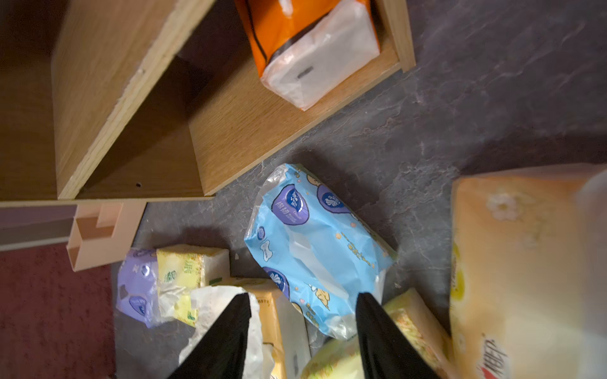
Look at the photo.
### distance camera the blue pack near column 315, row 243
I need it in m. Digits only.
0.193

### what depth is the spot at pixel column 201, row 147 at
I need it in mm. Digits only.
332

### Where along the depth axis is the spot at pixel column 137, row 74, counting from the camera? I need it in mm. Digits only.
113

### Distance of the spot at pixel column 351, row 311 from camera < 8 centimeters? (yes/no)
No

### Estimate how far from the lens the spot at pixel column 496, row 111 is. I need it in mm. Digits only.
166

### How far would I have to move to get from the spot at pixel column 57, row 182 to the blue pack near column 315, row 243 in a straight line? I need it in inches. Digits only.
9.8

